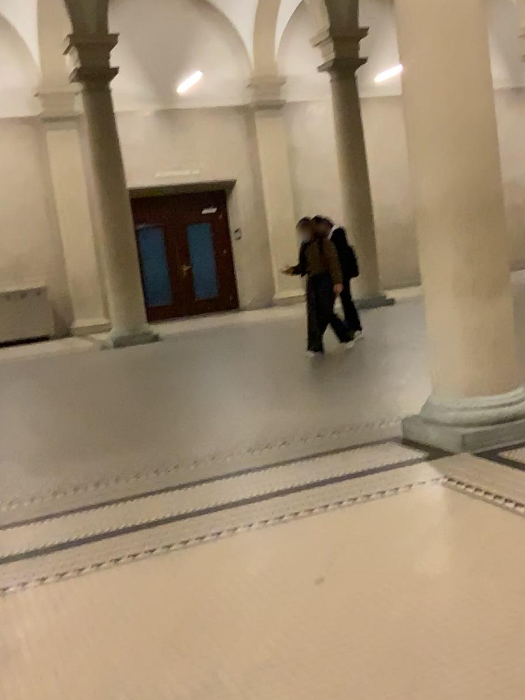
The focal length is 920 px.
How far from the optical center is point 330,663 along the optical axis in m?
2.97

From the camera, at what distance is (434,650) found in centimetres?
296

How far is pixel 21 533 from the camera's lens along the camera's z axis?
15.6ft

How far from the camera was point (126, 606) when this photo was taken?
3.67 metres

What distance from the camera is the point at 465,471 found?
193 inches

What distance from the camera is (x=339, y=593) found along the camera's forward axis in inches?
139

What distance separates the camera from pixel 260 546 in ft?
13.8

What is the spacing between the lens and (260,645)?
3166mm

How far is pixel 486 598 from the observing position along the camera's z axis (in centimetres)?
331
